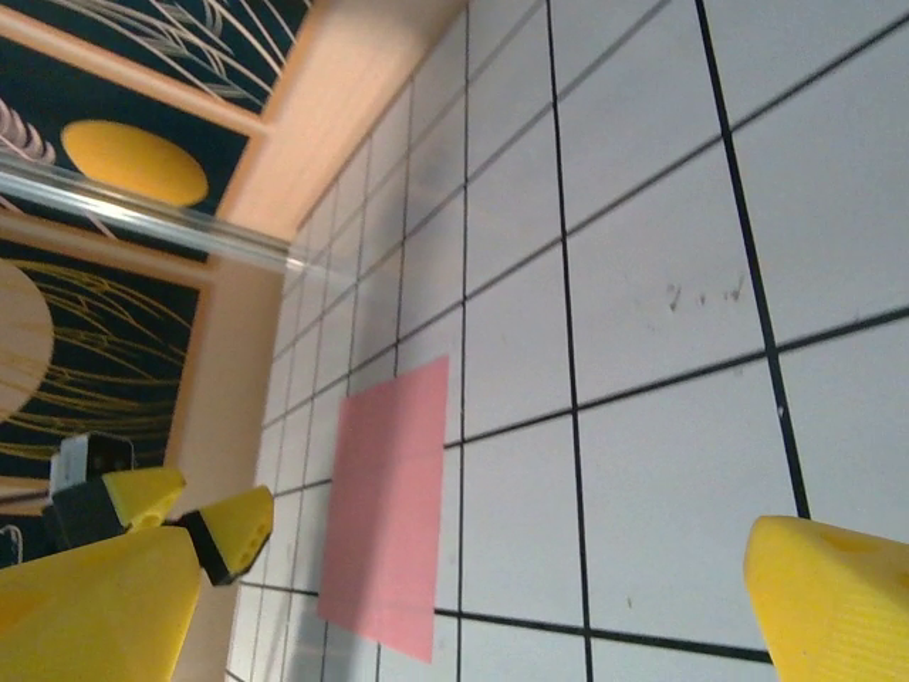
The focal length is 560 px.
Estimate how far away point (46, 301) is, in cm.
76.4
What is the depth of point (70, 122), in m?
0.704
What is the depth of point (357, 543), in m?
0.454
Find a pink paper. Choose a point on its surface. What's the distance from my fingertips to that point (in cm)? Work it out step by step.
Where the fingertips would meet: pixel (466, 554), depth ≈ 9.3 cm
Pink paper: pixel (379, 567), depth ≈ 41.3 cm
Forward = object depth - fingertip depth = 41.3 - 9.3 = 32.0 cm
Right of the fingertips ≈ -5.7 cm
Down from the fingertips ≈ 12.8 cm
Distance = √(forward² + right² + down²) = √(32.0² + (-5.7)² + 12.8²) = 34.9 cm
